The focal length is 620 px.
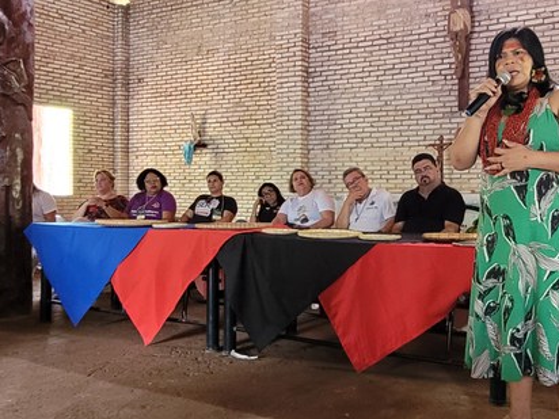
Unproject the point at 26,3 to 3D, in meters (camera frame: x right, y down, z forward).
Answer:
(-2.29, -1.89, 5.93)

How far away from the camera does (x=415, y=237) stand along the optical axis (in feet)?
12.6

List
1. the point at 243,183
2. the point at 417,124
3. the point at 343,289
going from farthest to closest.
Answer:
the point at 243,183
the point at 417,124
the point at 343,289

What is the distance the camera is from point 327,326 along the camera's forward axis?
511 cm

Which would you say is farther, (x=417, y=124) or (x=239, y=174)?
(x=239, y=174)

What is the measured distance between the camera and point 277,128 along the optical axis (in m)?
9.70

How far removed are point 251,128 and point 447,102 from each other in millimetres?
3405

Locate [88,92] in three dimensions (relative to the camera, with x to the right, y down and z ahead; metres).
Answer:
(-3.39, -2.11, 11.59)

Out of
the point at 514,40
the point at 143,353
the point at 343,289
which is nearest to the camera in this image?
the point at 514,40

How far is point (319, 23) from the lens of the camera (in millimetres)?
9367

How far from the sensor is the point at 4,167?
5876 millimetres

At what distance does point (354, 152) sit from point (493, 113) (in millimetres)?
6655

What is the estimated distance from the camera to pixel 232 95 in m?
10.4

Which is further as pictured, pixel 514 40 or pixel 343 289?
pixel 343 289

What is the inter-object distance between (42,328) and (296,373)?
2.55m

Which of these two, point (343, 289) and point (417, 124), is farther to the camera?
point (417, 124)

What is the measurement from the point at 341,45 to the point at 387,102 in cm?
119

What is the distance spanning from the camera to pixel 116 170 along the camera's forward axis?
39.1 ft

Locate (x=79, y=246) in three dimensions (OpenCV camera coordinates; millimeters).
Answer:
(-1519, 275, 5021)

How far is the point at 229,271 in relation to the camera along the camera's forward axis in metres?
4.05

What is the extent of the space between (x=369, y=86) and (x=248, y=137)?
2.35 meters

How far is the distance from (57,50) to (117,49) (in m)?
1.13

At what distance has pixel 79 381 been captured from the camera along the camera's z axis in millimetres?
3853
